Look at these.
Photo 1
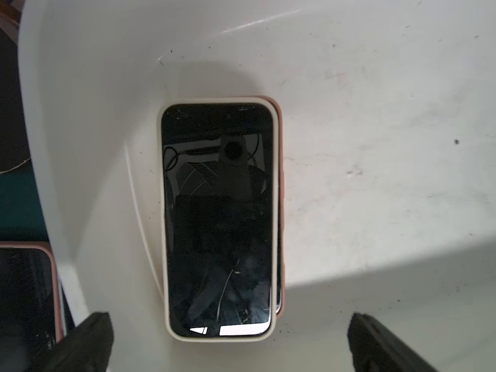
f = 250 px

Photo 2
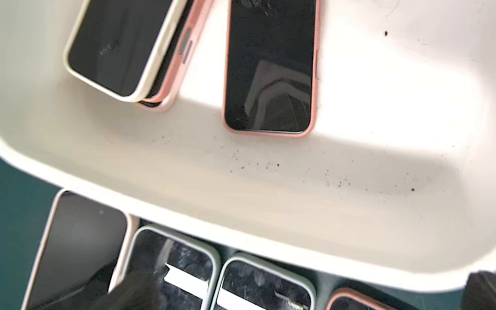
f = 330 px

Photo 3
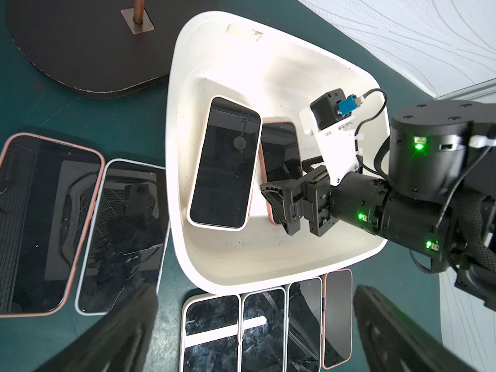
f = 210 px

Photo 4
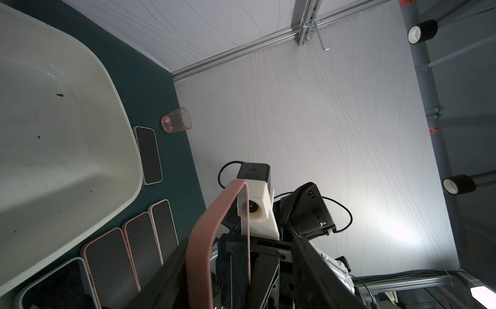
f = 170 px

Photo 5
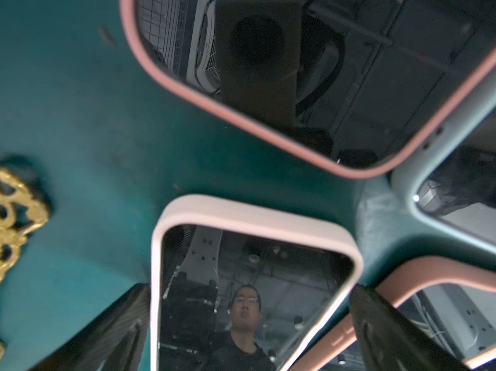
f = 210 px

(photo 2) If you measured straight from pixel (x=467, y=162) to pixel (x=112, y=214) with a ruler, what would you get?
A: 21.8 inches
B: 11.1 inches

B

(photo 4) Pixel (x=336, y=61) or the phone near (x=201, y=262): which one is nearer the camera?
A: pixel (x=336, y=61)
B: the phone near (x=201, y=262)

B

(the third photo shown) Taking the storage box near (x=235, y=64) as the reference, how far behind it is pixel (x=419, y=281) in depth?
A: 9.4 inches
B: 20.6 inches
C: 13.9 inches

A

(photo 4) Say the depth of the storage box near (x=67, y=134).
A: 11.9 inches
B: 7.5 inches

A

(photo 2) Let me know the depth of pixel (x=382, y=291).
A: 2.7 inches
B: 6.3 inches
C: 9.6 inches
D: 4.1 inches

C

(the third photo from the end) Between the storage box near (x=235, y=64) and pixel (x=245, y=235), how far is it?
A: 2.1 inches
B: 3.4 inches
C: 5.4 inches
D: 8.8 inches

D

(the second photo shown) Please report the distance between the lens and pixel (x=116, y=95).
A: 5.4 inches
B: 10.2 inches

B

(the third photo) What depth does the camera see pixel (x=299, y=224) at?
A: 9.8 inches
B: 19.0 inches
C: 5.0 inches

A

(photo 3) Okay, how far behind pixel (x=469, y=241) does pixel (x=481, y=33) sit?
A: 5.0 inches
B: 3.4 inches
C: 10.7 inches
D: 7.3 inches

C

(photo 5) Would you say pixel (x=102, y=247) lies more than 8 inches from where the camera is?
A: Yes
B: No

B

